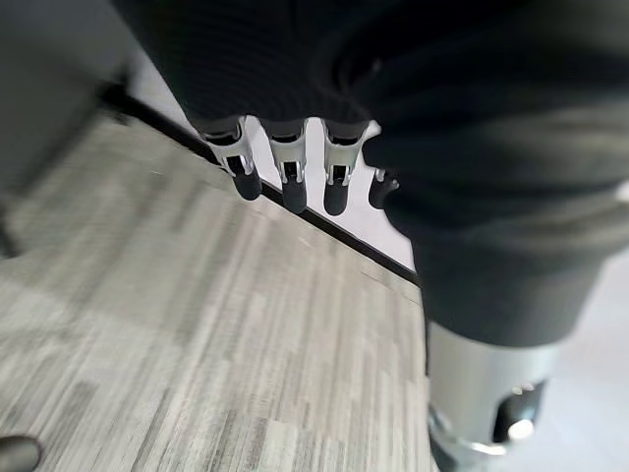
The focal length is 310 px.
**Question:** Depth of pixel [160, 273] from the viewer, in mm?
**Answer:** I'd say 629 mm.

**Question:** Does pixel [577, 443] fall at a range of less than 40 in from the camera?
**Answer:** Yes.

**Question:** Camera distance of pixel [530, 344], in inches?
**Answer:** The depth is 2.7 in.

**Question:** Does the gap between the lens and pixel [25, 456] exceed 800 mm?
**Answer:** No.

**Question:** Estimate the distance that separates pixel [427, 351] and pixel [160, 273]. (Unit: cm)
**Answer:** Approximately 64.7 cm.

